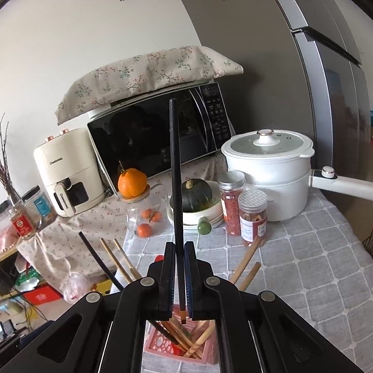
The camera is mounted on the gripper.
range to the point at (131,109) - 18.2 in.
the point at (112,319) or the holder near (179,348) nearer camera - The point at (112,319).
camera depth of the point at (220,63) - 18.2 in.
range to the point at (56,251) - 19.7 in.
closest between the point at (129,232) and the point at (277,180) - The point at (277,180).
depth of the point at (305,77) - 14.6 in.
